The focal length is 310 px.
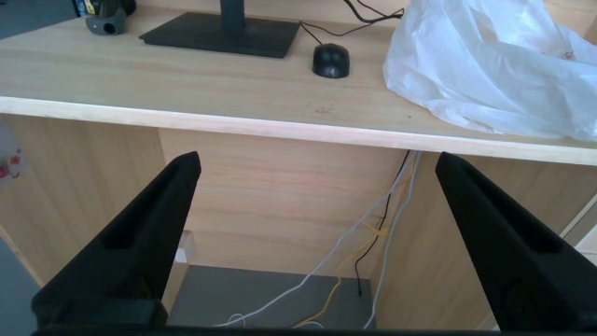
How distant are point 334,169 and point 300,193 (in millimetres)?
133

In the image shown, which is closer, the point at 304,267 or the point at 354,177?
the point at 354,177

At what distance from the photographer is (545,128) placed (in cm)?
28.4

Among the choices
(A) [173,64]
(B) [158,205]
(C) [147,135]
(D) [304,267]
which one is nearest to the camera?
(B) [158,205]

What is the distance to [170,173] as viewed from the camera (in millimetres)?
107

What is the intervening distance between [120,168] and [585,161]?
2.533ft

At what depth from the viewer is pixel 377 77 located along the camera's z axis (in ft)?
1.330

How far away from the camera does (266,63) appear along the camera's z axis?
0.423m

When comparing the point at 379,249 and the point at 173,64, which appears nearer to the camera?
the point at 173,64

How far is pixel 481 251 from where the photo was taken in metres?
0.098

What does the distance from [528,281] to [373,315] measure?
1.082 meters

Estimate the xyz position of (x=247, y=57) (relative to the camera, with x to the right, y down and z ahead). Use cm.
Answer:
(-7.0, -16.6, 43.4)

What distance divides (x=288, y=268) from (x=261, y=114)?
921mm

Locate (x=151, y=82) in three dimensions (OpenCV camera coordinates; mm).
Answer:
(-167, -105, 349)

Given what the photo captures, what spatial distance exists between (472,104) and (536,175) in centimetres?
21.2

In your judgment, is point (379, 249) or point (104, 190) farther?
point (379, 249)

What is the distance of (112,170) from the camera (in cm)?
64.4

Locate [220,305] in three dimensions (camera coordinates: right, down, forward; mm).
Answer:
(-262, 454, 1048)

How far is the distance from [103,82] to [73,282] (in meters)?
0.347

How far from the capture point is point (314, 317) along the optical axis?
1.034 metres

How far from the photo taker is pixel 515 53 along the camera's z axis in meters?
0.268

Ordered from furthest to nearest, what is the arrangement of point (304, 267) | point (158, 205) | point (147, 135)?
point (304, 267), point (147, 135), point (158, 205)

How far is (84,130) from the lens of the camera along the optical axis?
549 mm
